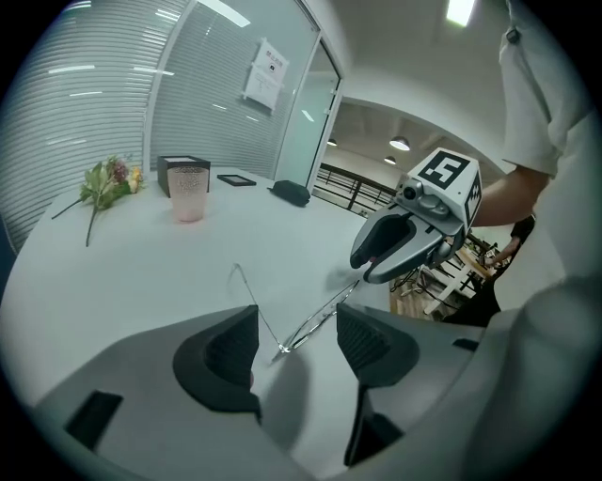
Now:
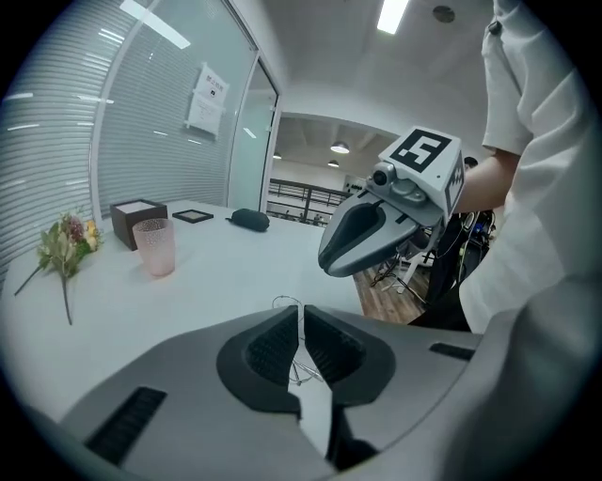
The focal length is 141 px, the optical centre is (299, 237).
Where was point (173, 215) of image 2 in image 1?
[217, 176]
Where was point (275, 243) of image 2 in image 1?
[310, 220]
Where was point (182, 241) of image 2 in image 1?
[217, 198]
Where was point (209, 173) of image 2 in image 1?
[260, 146]
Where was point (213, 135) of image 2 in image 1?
[269, 109]
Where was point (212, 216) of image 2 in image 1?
[254, 183]
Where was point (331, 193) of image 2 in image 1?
[382, 191]
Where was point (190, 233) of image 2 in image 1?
[229, 193]
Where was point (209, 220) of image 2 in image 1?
[251, 186]
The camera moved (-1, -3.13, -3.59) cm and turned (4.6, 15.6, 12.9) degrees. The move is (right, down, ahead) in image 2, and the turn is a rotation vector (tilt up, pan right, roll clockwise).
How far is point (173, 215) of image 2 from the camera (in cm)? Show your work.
Match in image 1: (217, 176)
Lens distortion: too large to triangulate
Estimated depth: about 48.3 cm
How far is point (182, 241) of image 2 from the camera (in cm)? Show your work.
Match in image 1: (217, 198)
Lens distortion: too large to triangulate
Estimated depth: about 33.3 cm
